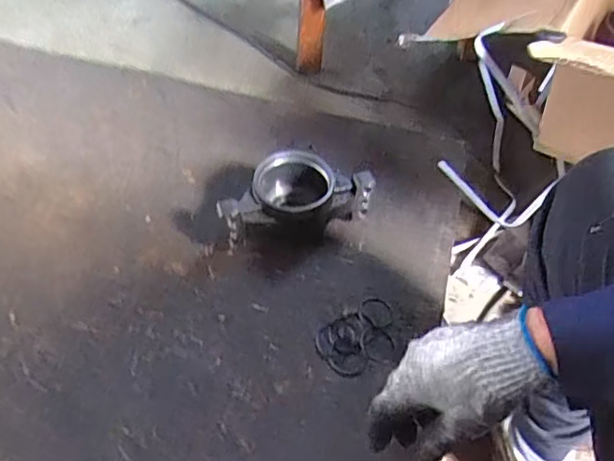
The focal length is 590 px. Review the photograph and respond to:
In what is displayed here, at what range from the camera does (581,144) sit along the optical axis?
0.859 metres

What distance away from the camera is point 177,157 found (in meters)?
1.045

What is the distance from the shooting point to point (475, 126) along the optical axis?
4.167 feet

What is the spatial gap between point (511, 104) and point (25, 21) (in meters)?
1.169

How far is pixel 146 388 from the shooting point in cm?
73.6

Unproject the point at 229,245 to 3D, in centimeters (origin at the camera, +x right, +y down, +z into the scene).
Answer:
(-11.6, 2.3, 88.3)

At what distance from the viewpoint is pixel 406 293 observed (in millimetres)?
862

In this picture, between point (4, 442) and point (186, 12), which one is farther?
point (186, 12)

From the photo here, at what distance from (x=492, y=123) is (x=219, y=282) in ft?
2.486

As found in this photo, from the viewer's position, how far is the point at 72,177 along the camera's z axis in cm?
96.9

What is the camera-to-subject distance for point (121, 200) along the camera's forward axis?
943 millimetres

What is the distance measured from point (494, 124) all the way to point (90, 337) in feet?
3.103

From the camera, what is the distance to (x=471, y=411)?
401 mm

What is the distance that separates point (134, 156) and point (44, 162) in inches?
5.76

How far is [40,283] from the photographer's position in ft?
2.717

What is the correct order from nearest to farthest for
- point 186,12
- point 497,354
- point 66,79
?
point 497,354, point 66,79, point 186,12

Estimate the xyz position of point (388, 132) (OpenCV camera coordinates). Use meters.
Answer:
(0.155, -0.185, 1.109)

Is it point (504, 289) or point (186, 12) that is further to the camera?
point (186, 12)

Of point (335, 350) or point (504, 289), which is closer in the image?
point (335, 350)

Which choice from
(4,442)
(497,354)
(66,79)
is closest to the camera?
(497,354)

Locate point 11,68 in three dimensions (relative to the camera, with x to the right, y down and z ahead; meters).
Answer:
(-0.574, -0.314, 1.141)

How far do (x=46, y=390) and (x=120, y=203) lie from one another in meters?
0.321

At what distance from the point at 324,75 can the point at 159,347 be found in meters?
0.851
